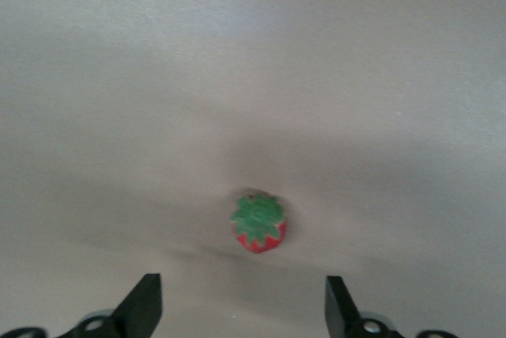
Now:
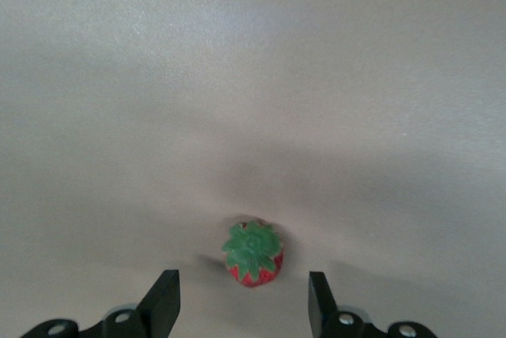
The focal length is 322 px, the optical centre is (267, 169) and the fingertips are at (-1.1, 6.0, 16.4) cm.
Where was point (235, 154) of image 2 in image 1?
[241, 133]
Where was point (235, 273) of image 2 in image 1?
[242, 240]
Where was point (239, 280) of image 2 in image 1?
[246, 246]
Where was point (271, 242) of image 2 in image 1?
[276, 211]
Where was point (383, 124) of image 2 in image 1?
[379, 103]
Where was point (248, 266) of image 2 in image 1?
[255, 234]
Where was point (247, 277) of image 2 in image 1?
[254, 243]
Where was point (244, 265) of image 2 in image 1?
[251, 233]
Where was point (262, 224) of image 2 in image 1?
[267, 196]
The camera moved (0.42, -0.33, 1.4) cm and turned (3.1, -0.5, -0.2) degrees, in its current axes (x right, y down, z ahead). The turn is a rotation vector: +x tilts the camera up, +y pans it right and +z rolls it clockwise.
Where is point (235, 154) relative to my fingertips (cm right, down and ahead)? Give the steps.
In image 1: (241, 133)
Lens distortion: small
Corrected for the turn = (241, 133) rotated by (-3.1, 0.5, 0.2) degrees = (244, 150)
Shift in x = 244 - 235 = 9 px, too small to triangulate
Depth by eye: about 16.8 cm
Right of the camera = (x - centre x) * depth / focal length = (235 - 267) * 16.8 / 322 = -1.7 cm
Down from the camera = (y - centre y) * depth / focal length = (154 - 169) * 16.8 / 322 = -0.8 cm
From the fingertips = (right, down, depth) - fingertips = (-1.7, -0.8, 16.8) - (-1.1, 6.0, 16.4) = (-0.6, -6.8, 0.4) cm
Between the fingers? no
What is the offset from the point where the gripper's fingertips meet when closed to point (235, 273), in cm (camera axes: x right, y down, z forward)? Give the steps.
In image 1: (242, 240)
Lens distortion: small
Corrected for the turn = (242, 240) rotated by (-3.1, 0.5, 0.2) degrees = (244, 258)
Shift in y = 258 - 273 = -15 px
Pixels from centre = 258 - 169 = 89 px
Depth = (focal length * move down - pixels from centre * move ahead) / shift = (322 * (-0.33) - 89 * 1.4) / (-15) = (-106.26 - 124.6) / (-15) = -230.86 / (-15) = 15.4 cm
Right of the camera = (x - centre x) * depth / focal length = (235 - 267) * 15.4 / 322 = -1.5 cm
Down from the camera = (y - centre y) * depth / focal length = (273 - 169) * 15.4 / 322 = 5.0 cm
From the fingertips = (right, down, depth) - fingertips = (-1.5, 5.0, 15.4) - (-1.1, 6.0, 16.4) = (-0.4, -1.0, -1.0) cm
Between the fingers? maybe
